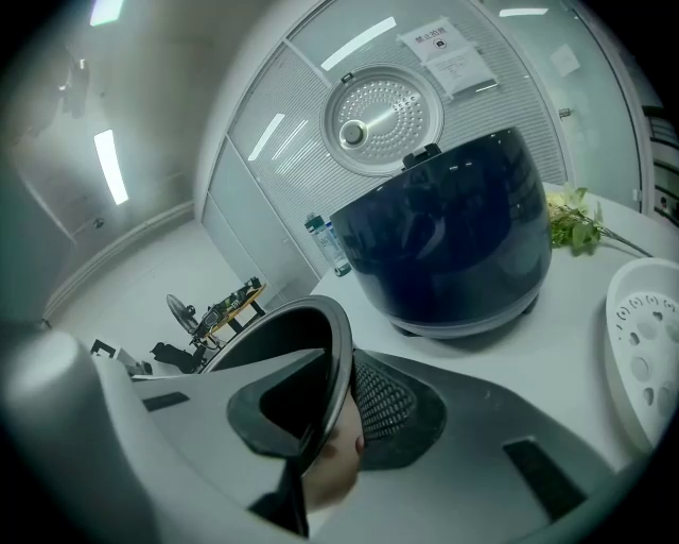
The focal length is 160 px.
Depth estimate for pixel (236, 286), please. [m]
Answer:
2.90
Straight-line distance, pixel (365, 217) to pixel (277, 270) (m)?
Answer:
2.12
Estimate the camera's range to pixel (277, 270). [m]
Answer:
2.08
Would pixel (222, 293) be farther from the viewpoint than pixel (365, 217)? (yes/no)
Answer:
yes
Pixel (258, 260) and pixel (222, 293): distance (m)?
Answer:
1.35
I want to know how far pixel (266, 252) is from the camera. [m]
Answer:
1.96
which is nearer, pixel (258, 260) or pixel (196, 230)
Answer:
pixel (258, 260)
From pixel (196, 230), how far is pixel (236, 286) (m)?
Answer:
1.42
